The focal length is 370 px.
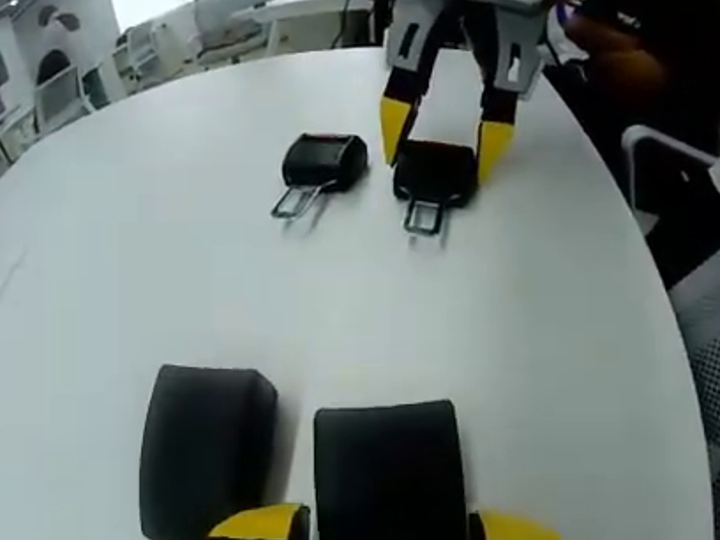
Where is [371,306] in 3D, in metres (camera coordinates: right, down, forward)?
(0.006, 0.018, 0.187)

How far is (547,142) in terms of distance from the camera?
295 mm

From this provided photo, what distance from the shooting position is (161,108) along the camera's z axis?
1.504 feet

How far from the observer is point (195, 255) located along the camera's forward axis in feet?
0.742

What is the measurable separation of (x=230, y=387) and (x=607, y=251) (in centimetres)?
22.7

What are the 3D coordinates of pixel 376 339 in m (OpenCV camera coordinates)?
(0.008, 0.033, 0.173)

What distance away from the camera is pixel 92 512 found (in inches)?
4.72

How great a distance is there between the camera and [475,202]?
237 mm

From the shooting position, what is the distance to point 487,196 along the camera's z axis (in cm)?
24.1

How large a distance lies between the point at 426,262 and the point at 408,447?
0.115 m

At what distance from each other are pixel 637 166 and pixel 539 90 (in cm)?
42.4

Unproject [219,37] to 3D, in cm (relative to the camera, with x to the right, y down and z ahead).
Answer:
(-102.1, -174.1, 223.3)

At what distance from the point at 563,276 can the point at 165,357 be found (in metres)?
0.224

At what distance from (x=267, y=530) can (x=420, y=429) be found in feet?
0.190

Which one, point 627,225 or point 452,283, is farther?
point 627,225

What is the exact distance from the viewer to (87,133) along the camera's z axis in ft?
1.589

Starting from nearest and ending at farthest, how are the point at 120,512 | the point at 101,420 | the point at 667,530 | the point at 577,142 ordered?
the point at 667,530, the point at 120,512, the point at 101,420, the point at 577,142

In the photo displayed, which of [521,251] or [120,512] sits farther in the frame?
[521,251]

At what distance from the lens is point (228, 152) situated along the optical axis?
313 mm

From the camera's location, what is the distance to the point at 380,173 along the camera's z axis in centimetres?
26.5

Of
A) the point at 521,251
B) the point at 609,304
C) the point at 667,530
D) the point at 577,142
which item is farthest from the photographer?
the point at 577,142

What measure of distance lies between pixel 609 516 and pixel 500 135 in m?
0.219

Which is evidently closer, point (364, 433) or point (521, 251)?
point (364, 433)
